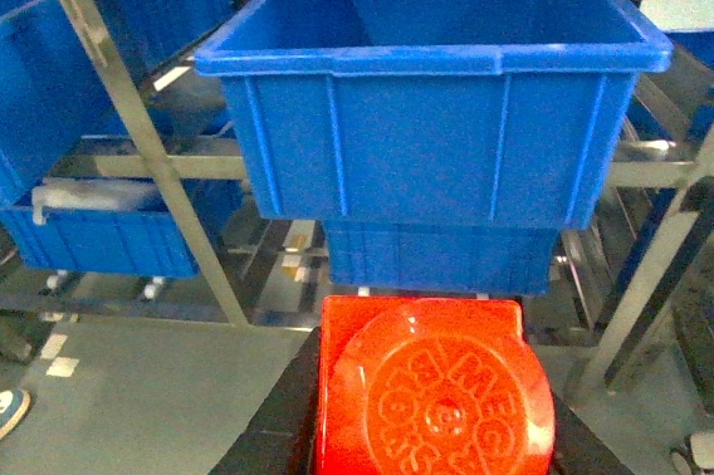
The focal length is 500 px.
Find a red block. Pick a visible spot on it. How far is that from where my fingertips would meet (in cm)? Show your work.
Where the fingertips would meet: pixel (401, 343), depth ≈ 10.1 cm
Red block: pixel (430, 404), depth ≈ 6.6 cm
Forward = object depth - fingertip depth = 6.6 - 10.1 = -3.5 cm
Right of the fingertips ≈ 0.1 cm
Down from the fingertips ≈ 0.0 cm
Total distance = √(forward² + right² + down²) = √((-3.5)² + 0.1² + 0.0²) = 3.5 cm
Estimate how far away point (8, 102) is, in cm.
55.7
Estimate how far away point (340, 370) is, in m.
0.073
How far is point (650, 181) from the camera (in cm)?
57.3
